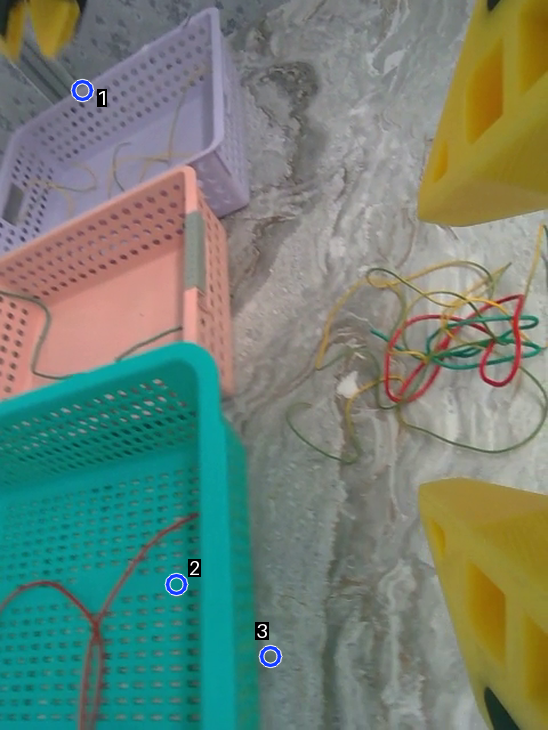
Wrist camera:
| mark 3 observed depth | 28.3 centimetres |
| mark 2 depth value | 32.6 centimetres |
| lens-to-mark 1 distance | 57.9 centimetres |
